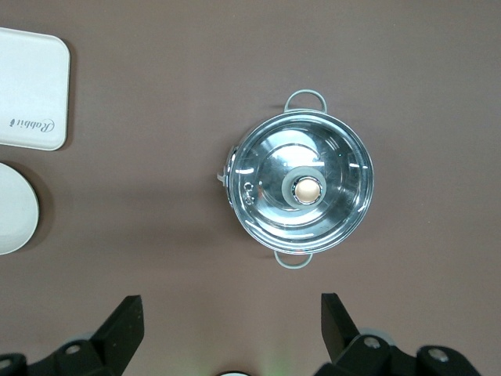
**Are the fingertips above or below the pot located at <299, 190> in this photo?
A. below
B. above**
A

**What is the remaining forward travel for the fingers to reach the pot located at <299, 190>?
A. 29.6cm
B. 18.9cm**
A

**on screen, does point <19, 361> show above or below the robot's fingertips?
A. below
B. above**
A

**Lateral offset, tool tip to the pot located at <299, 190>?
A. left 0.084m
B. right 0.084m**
B

